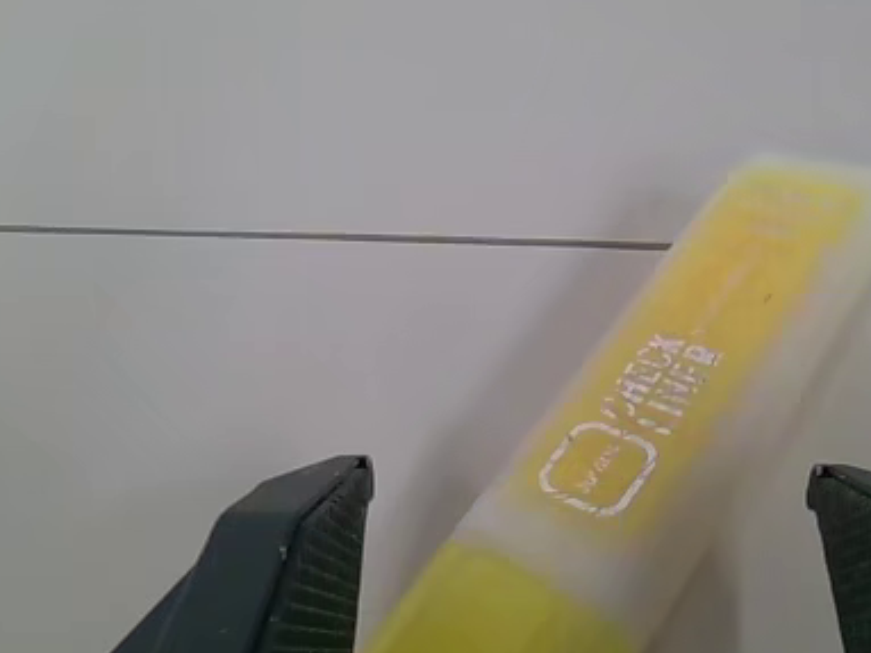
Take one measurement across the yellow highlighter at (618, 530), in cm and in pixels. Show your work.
Physical size ≈ 2.7 cm
Opposite edges: (509, 462), (691, 575)
Size in the image = √((691 - 509)² + (575 - 462)²) = 214 px
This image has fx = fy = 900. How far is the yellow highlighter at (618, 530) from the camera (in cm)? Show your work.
Depth = focal length × physical size / size in the image = 900 × 2.7 / 214 = 11.4 cm
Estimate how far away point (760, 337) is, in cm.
12.5
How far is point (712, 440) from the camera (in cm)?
11.6
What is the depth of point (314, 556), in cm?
8.2
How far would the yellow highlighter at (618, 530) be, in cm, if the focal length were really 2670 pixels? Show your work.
Depth = focal length × physical size / size in the image = 2670 × 2.7 / 214 = 33.7 cm
